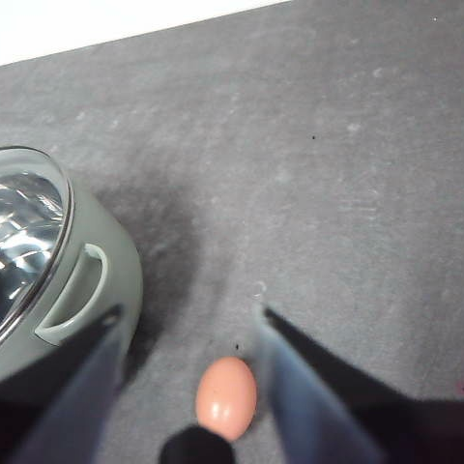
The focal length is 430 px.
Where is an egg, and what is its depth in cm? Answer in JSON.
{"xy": [226, 396], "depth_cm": 30.5}
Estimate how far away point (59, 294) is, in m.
0.300
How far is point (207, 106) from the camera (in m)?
0.563
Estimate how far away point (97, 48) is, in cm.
79.2
